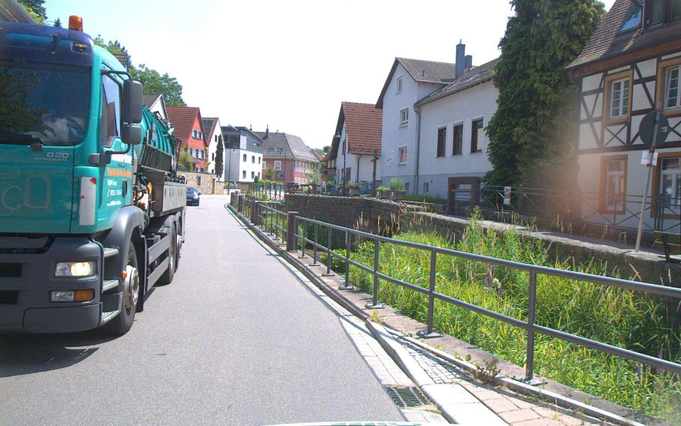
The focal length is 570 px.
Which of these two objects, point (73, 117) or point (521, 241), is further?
point (521, 241)

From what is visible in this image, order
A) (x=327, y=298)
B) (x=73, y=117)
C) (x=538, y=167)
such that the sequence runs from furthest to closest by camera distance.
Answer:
1. (x=538, y=167)
2. (x=327, y=298)
3. (x=73, y=117)

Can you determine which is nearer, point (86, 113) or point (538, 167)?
point (86, 113)

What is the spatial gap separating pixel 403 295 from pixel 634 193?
13.2 metres

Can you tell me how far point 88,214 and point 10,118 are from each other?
2.41 metres

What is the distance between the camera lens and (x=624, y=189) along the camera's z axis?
62.2 feet

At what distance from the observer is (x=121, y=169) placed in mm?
6129

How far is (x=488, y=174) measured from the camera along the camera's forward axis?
89.1 ft

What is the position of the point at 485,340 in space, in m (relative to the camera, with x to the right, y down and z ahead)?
(1.75, 1.57, 7.19)

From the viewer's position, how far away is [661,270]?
9078 millimetres

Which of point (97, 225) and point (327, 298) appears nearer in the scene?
point (97, 225)

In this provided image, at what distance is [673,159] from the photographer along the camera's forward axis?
686 inches

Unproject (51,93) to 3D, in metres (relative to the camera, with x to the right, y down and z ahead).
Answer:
(-3.61, -1.35, 7.02)

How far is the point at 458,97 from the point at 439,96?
2115 mm

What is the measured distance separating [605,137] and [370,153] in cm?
3483

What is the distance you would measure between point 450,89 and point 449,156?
12.7 feet

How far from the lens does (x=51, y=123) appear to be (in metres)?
7.01

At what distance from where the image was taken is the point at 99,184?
551 cm

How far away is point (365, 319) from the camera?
25.4 ft

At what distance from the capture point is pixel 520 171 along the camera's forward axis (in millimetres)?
26850

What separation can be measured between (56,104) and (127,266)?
2370mm

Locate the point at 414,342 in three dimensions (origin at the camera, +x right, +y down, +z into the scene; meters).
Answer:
(0.74, 1.37, 6.19)

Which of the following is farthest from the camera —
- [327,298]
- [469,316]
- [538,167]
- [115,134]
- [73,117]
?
[538,167]
